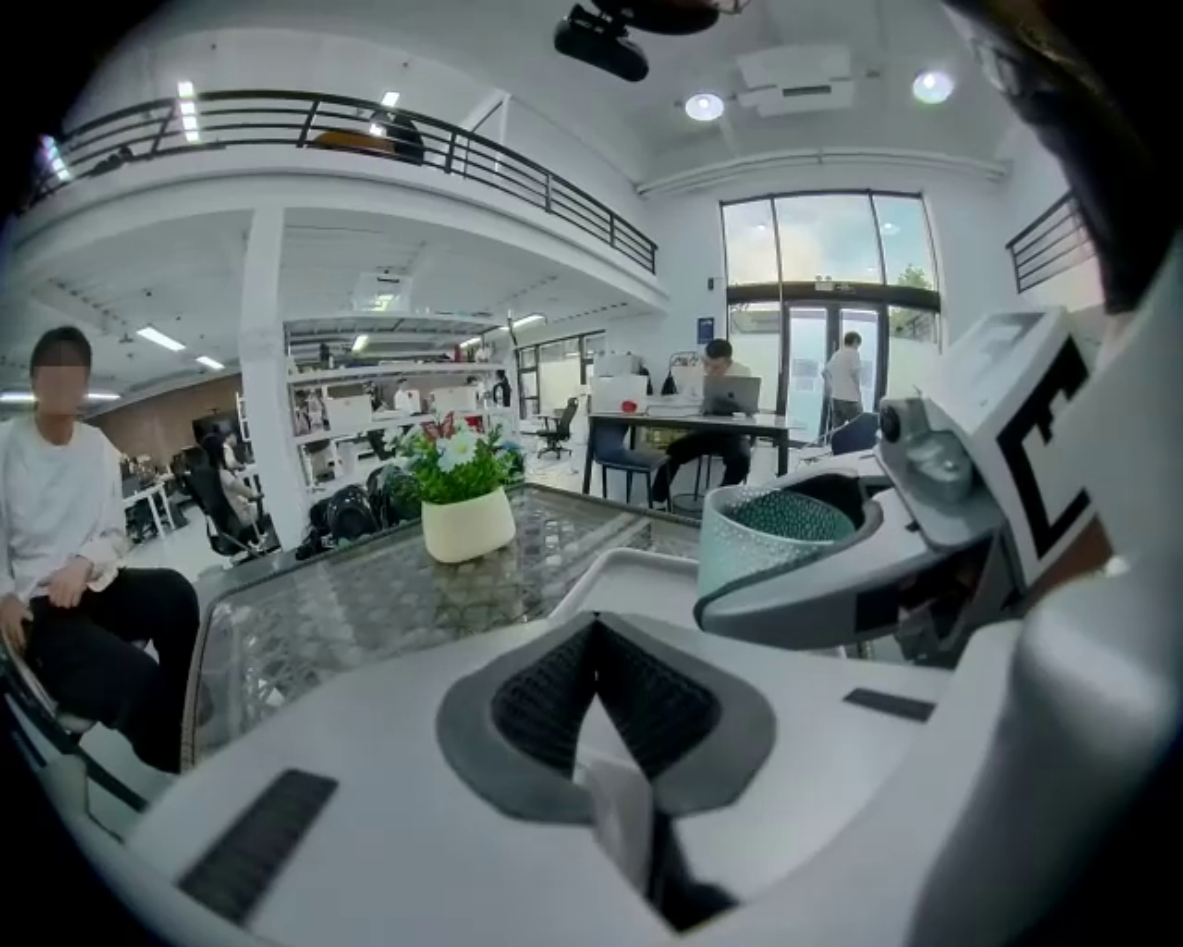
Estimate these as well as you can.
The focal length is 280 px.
The longest visible dimension of the flowerpot @ (463, 531) is 11.7 cm.
The distance from the camera to the green dimpled cup @ (749, 544) is 10.7 cm.
The flowerpot @ (463, 531) appears at a camera distance of 31.8 cm.
